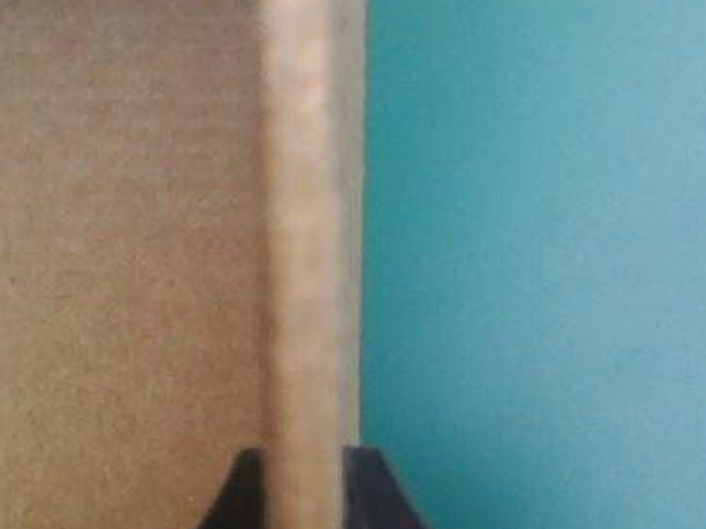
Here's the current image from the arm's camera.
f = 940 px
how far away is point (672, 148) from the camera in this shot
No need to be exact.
Estimated at 42 centimetres.
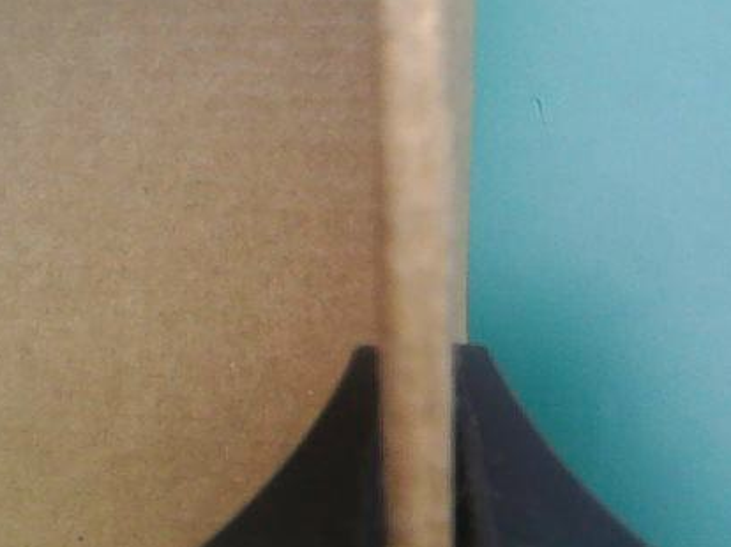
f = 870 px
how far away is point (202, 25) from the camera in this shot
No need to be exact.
Estimated at 16 centimetres.
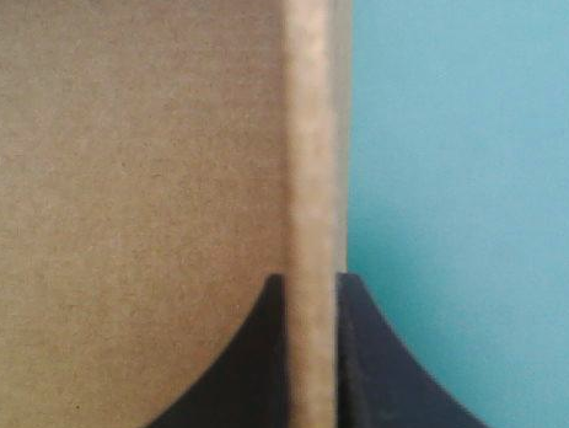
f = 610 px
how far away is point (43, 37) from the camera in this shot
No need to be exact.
Estimated at 17 centimetres.
